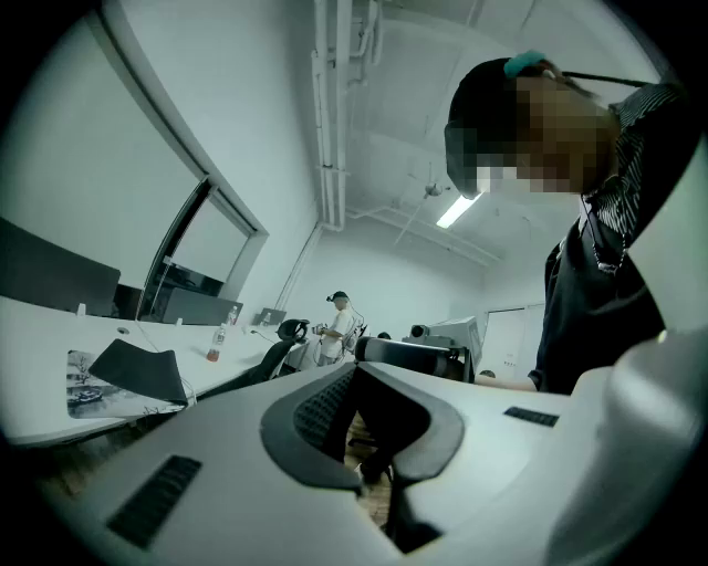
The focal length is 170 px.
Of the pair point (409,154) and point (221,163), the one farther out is point (409,154).
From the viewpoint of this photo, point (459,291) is 2.89 meters away.
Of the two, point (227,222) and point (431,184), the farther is point (431,184).
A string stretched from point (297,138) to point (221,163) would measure 0.95 meters.
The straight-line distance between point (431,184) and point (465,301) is 2.18 meters.
